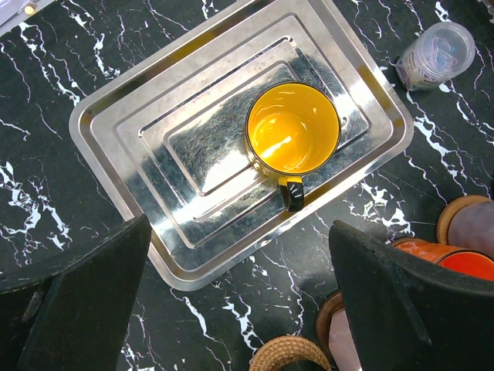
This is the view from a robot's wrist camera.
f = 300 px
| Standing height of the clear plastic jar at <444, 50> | 2.2 inches |
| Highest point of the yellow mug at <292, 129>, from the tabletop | 3.4 inches |
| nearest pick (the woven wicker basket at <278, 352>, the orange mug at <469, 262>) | the orange mug |
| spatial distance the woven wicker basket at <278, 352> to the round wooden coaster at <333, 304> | 3.4 inches |
